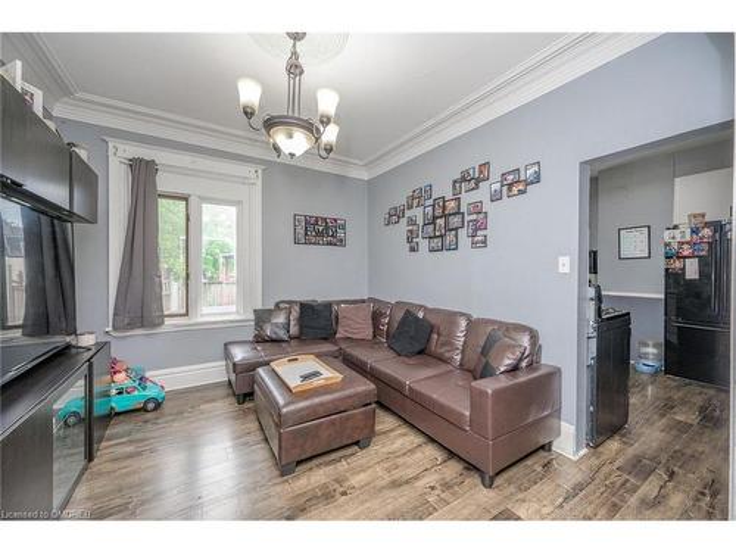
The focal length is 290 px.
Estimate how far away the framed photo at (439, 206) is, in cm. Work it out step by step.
Opposite edges: (439, 196), (438, 217)
True size ≈ 22.1 cm
Size in pixels = √((439 − 438)² + (217 − 196)²) = 21 px
Depth = focal length × true size / size in pixels = 290 × 22.1 / 21 = 305.2 cm
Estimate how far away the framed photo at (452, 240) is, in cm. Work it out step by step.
Opposite edges: (451, 230), (451, 251)
True size ≈ 21.5 cm
Size in pixels = 251 − 230 = 21 px
Depth = focal length × true size / size in pixels = 290 × 21.5 / 21 = 296.9 cm
